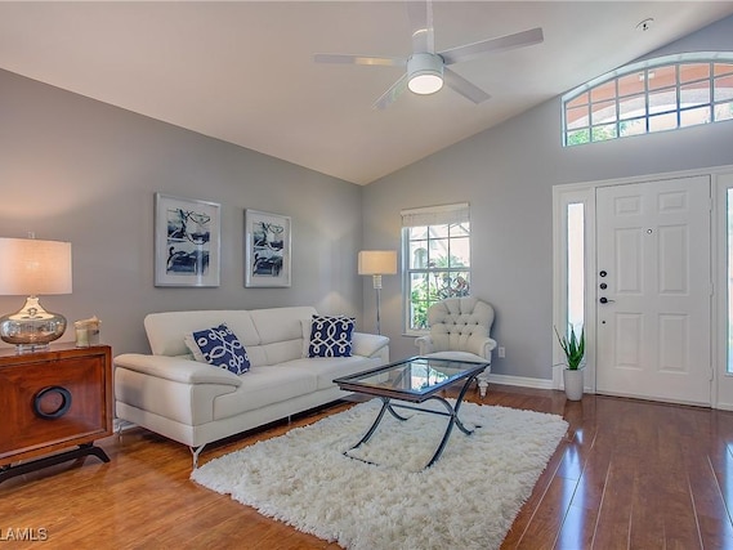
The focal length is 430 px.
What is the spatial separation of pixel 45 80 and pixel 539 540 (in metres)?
4.00

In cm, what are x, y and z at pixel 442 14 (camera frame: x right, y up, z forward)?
(54, 183, 301)

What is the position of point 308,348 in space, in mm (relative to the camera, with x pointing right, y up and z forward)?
(-568, -720, 4205)

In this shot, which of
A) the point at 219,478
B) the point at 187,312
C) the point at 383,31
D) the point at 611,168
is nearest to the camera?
the point at 219,478

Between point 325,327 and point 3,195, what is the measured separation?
2.62 m

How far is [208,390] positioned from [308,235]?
2.67 meters

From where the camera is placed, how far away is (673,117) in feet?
13.2

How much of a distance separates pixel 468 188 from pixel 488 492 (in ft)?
11.9

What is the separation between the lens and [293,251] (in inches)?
193

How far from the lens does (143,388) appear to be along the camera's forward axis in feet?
9.72

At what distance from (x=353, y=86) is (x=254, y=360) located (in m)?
2.52

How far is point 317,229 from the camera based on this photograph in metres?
5.23

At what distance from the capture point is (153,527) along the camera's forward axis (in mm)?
2002

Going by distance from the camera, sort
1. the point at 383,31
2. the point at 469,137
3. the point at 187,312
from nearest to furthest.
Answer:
the point at 383,31 → the point at 187,312 → the point at 469,137

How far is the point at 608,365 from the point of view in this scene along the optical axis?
14.1 feet

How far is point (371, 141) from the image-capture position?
4.74 meters

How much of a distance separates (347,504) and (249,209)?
10.1 ft

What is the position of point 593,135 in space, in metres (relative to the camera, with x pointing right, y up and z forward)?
(2.35, 1.44, 4.41)

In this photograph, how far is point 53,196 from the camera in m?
3.01

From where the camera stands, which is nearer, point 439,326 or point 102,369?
point 102,369

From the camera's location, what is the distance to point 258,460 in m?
2.64

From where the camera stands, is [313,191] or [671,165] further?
[313,191]

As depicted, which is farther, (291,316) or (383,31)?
(291,316)
